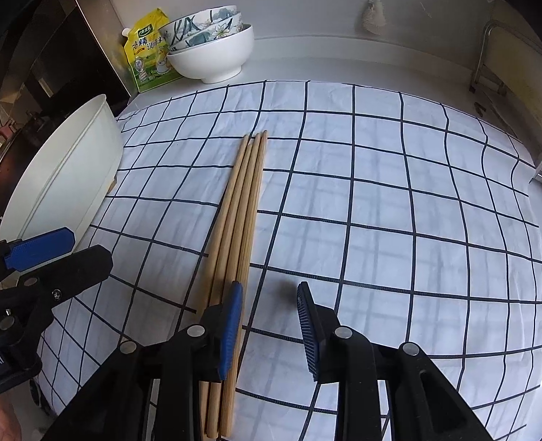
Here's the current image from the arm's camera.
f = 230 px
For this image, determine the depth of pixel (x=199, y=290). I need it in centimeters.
Around 13.4 cm.
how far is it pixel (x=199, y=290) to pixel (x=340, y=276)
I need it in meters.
approx 0.088 m
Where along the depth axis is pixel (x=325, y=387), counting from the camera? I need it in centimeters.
Roughly 9.4 cm.
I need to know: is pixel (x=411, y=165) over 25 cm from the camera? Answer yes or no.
No.
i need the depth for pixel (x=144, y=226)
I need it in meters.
About 0.170 m from the camera.
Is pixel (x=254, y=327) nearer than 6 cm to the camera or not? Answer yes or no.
No.
